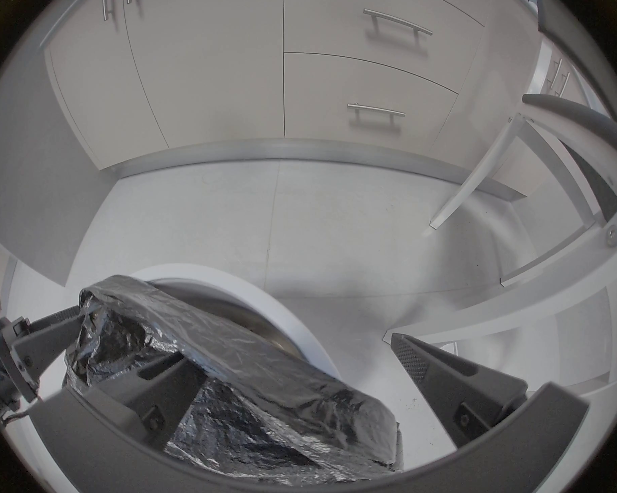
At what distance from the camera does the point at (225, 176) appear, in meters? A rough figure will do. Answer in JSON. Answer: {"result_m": 0.51}
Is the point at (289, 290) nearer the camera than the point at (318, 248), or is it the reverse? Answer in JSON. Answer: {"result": "point at (289, 290)"}
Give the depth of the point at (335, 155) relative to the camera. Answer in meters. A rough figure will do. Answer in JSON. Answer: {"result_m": 0.54}
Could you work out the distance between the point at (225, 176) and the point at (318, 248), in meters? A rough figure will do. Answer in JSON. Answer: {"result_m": 0.39}
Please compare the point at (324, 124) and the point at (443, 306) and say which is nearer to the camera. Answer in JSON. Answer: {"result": "point at (443, 306)"}
